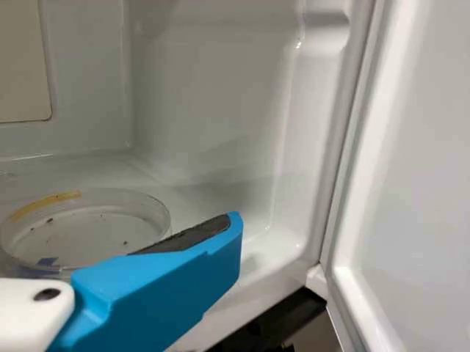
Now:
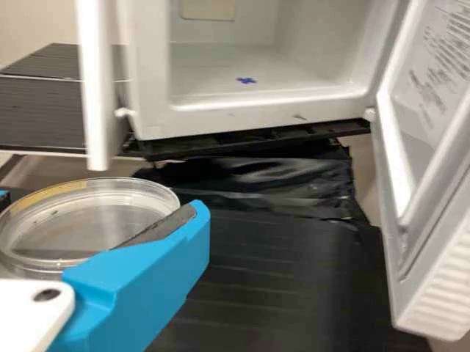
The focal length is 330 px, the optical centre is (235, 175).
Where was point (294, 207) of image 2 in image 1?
out of view
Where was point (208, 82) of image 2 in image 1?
out of view
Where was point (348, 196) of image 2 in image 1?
out of view
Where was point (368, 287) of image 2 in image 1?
out of view
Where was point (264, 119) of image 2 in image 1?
out of view
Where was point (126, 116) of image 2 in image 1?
out of view
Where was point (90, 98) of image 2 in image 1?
out of view
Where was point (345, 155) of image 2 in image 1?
out of view
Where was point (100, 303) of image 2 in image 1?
on the gripper
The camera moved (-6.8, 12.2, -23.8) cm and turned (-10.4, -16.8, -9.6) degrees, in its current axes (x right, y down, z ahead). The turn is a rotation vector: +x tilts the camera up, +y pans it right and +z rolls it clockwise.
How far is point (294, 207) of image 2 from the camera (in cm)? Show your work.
Same point in image 1: out of view, so can't triangulate
Depth by eye ≈ 40.2 cm
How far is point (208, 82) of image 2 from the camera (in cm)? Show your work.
Same point in image 1: out of view, so can't triangulate
Depth by eye ≈ 42.3 cm
